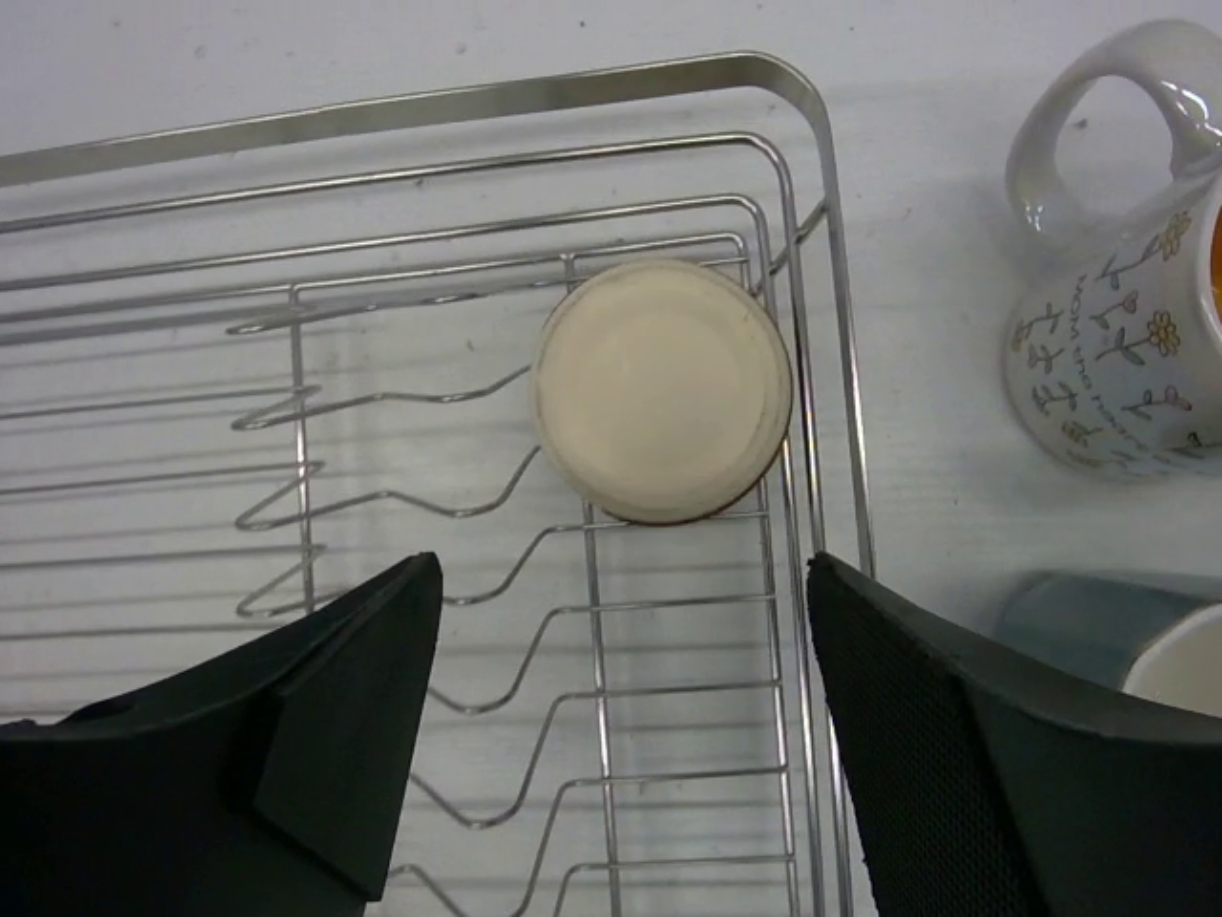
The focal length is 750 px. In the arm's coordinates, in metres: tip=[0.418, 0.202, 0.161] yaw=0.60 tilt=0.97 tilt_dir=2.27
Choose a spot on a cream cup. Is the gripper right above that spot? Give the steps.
Cream cup: at (663, 390)
Where the gripper would land: (679, 549)
Error right in the image ≈ 0.006 m (as if seen from straight overhead; perspective puts the point's pixel left of the landing spot)
Error up in the image ≈ 0.041 m
Image right, in the arm's axes = (cos(yaw), sin(yaw)) = (cos(0.60), sin(0.60)) = (0.825, 0.565)
Image up, in the arm's axes = (-sin(yaw), cos(yaw)) = (-0.565, 0.825)
Move = error right × image right + error up × image up = 0.006 × (0.825, 0.565) + 0.041 × (-0.565, 0.825) = (-0.018, 0.037) m
Target = tip + move = (0.418, 0.202) + (-0.018, 0.037) = (0.400, 0.239) m
Distance to move = √((-0.018)² + 0.037²) = 0.041 m
Lined up (within 0.02 m)? 0.041 ≥ 0.02, so no
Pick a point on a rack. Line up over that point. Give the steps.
Rack: at (573, 94)
Where the gripper would land: (679, 549)
Error right in the image ≈ -0.017 m
Error up in the image ≈ 0.121 m
Image right, in the arm's axes = (cos(yaw), sin(yaw)) = (cos(0.60), sin(0.60)) = (0.825, 0.565)
Image up, in the arm's axes = (-sin(yaw), cos(yaw)) = (-0.565, 0.825)
Move = error right × image right + error up × image up = -0.017 × (0.825, 0.565) + 0.121 × (-0.565, 0.825) = (-0.082, 0.090) m
Target = tip + move = (0.418, 0.202) + (-0.082, 0.090) = (0.336, 0.292) m
Distance to move = √((-0.082)² + 0.090²) = 0.122 m
Lined up before moving (within 0.02 m)? 0.122 ≥ 0.02, so no
